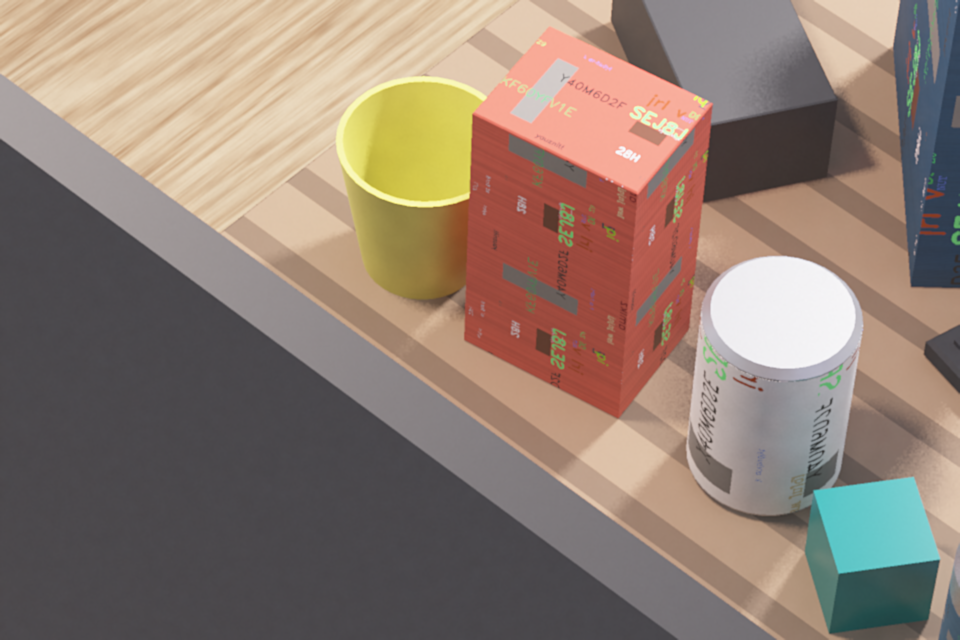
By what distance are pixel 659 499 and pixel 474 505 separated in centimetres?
66.9

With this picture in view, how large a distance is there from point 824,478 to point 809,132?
8.05 inches

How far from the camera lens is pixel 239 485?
1.31 m

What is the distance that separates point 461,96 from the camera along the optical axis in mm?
1920

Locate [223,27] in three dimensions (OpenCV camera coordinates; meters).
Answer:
(-0.189, -0.216, 2.902)

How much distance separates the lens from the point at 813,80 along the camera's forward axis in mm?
1961

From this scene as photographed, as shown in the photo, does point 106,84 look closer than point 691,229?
No

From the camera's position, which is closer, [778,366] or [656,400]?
[778,366]

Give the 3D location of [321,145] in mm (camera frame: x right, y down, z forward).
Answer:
(-114, -125, 2829)

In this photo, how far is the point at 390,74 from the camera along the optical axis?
287.6 cm

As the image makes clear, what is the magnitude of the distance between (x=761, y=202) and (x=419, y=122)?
0.18 meters

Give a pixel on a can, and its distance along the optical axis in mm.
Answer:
(773, 384), 1780 mm

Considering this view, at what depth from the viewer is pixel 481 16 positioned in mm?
2916

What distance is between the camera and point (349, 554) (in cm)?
128.2

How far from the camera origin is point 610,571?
46.38 inches

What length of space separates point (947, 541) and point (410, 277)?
0.29m

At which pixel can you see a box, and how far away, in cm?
[584,219], 180.4 cm

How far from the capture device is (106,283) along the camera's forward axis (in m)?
1.29
